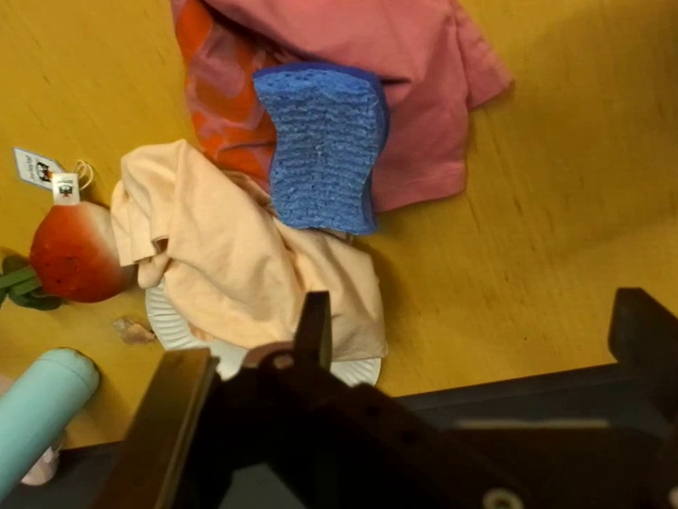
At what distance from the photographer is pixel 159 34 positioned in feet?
1.193

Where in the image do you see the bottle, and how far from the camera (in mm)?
[11, 430], 526 mm

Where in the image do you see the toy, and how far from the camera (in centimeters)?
(80, 247), 42.0 centimeters

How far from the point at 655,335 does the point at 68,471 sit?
827mm

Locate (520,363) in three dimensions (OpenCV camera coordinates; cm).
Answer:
(15.5, 9.2, 43.0)

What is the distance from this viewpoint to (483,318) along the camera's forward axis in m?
0.415

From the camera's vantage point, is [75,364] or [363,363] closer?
[363,363]

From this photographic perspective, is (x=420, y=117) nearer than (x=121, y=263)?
Yes

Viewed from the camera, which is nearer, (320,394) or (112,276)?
(320,394)

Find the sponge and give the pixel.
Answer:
[324, 148]

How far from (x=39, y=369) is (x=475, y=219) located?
1.581 ft

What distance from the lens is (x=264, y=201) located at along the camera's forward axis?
1.214 feet

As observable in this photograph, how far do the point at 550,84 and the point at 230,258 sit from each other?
0.233 meters

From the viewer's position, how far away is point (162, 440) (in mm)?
89

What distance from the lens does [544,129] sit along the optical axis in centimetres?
31.8

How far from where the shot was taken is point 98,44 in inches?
14.98

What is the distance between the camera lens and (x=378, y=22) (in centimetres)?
27.0

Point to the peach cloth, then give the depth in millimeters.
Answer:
[234, 247], 357 millimeters

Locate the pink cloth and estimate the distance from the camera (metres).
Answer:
[433, 128], 0.316 metres

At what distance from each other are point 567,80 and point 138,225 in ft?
1.012

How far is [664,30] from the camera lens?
27.2 centimetres

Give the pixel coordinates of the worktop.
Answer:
(530,233)

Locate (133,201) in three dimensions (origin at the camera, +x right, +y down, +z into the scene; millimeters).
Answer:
(-150, -39, 396)
